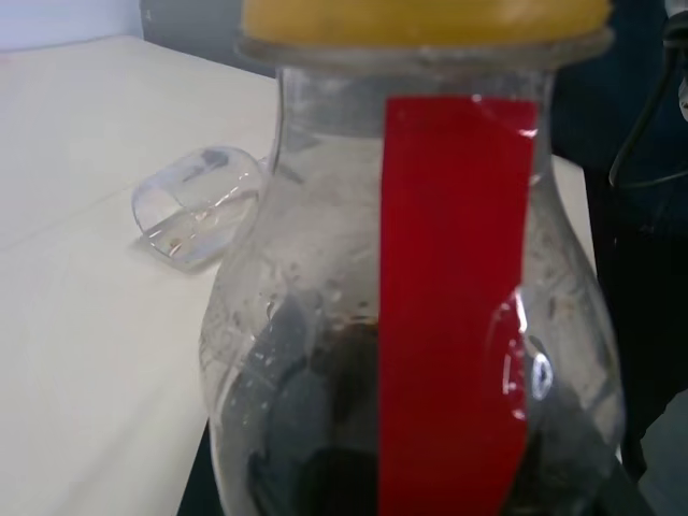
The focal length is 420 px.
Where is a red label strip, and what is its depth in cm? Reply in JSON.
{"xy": [452, 301], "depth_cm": 6.7}
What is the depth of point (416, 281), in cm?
6.8
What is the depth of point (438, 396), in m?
0.06
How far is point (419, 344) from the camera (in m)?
0.07
